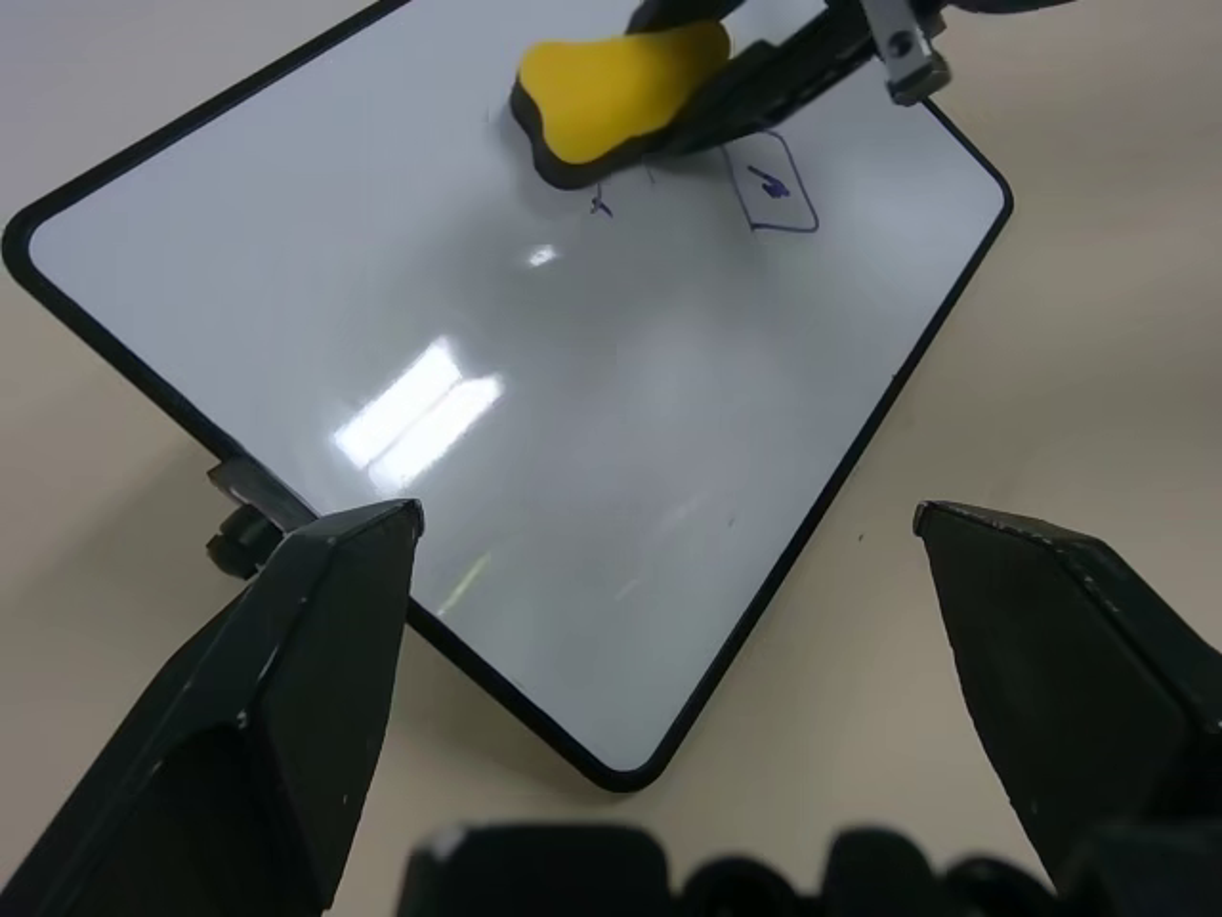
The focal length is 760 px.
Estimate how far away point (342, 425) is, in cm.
17.9
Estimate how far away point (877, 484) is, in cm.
23.5
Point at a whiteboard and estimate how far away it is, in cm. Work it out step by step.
Position in the image: (575, 478)
Edge pixels: (305, 52), (829, 500)
Size in pixels = √((829 − 305)² + (500 − 52)²) = 689 px
Physical size ≈ 19.3 cm
Depth = focal length × physical size ÷ size in pixels = 760 × 19.3 ÷ 689 = 21.3 cm
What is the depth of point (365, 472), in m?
0.178
